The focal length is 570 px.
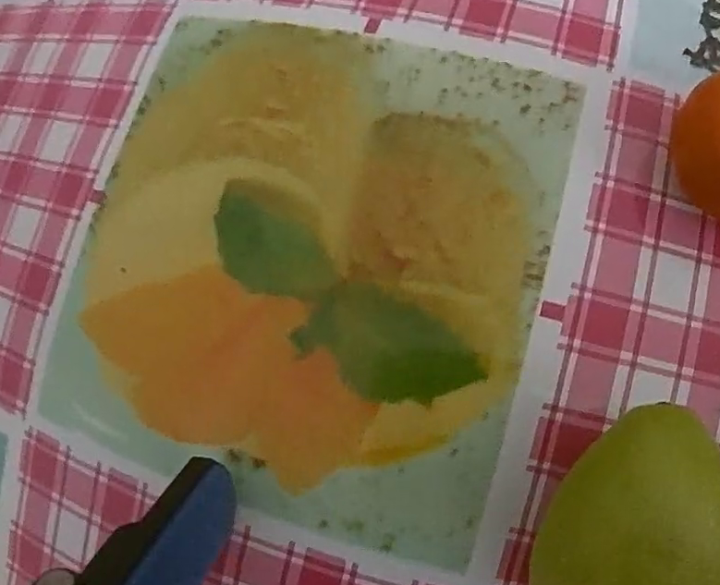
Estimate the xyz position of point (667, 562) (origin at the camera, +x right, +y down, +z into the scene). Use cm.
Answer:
(4.6, 4.2, 7.1)

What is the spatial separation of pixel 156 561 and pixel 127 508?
47 mm

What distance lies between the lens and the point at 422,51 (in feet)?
0.43

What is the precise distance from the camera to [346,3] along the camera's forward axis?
0.454ft

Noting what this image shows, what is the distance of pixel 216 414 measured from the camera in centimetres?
12.2

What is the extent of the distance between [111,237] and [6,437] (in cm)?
6.3

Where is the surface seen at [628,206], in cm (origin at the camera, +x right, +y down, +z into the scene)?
(5.9, -1.9, 11.5)

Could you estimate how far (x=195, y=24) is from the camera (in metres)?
0.15

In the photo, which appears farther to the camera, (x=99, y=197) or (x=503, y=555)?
(x=99, y=197)

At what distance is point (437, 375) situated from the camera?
11.5 cm

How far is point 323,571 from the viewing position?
111 mm

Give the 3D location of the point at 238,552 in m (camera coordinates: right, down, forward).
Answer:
(-0.029, 0.056, 0.115)

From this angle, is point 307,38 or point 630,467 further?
point 307,38

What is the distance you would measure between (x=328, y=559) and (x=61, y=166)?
0.411 ft

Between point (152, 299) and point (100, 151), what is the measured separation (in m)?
0.05

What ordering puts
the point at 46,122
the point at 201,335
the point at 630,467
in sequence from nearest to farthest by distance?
1. the point at 630,467
2. the point at 201,335
3. the point at 46,122

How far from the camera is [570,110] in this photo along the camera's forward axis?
122 mm

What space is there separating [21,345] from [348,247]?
0.10 m

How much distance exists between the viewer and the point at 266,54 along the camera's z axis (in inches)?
5.47

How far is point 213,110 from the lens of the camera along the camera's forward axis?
0.454 feet

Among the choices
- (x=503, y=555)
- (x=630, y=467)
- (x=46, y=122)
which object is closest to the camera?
(x=630, y=467)

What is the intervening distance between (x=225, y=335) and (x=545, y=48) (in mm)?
102
